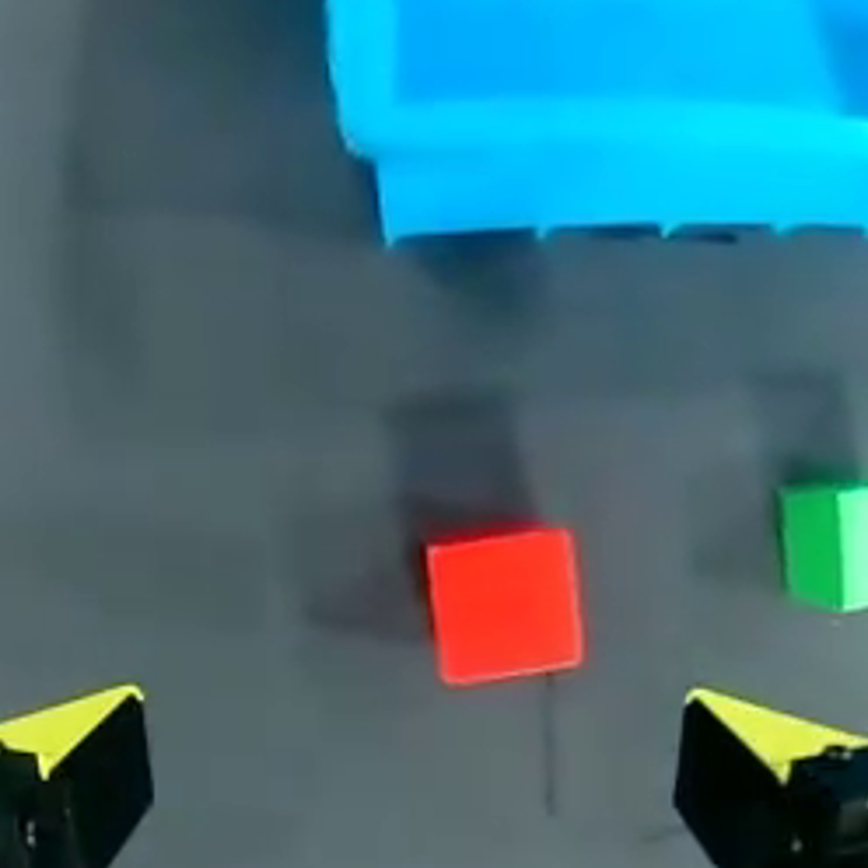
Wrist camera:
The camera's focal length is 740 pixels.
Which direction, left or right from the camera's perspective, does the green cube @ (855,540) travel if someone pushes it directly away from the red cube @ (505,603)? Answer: Right.
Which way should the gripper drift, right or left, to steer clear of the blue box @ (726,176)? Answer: Left.
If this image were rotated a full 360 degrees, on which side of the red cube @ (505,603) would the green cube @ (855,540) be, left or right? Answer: Right.
